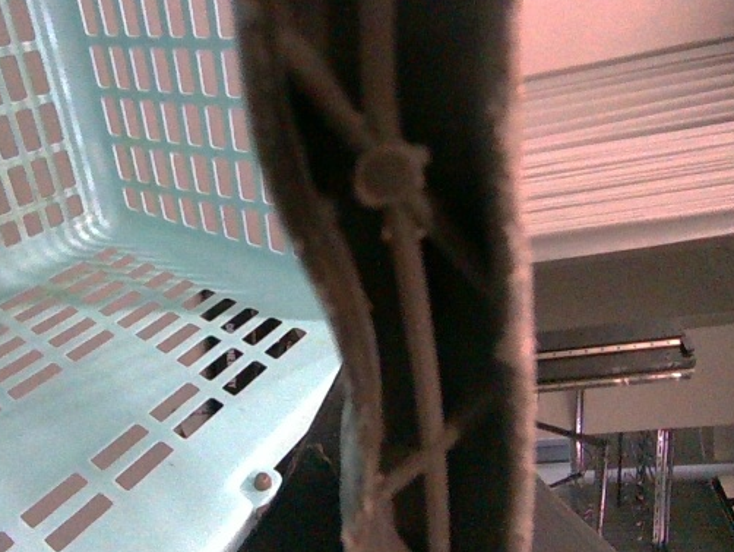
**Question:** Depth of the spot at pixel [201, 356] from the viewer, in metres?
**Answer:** 0.267 metres.

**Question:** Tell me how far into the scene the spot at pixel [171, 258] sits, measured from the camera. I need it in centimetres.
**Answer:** 32.3 centimetres.

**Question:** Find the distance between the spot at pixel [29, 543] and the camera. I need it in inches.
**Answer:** 7.6 inches.

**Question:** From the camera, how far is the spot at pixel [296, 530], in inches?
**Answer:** 2.7 inches.

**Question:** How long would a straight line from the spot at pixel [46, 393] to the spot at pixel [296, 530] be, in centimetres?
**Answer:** 22.7 centimetres.

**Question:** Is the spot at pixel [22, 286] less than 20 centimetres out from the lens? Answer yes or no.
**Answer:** No.

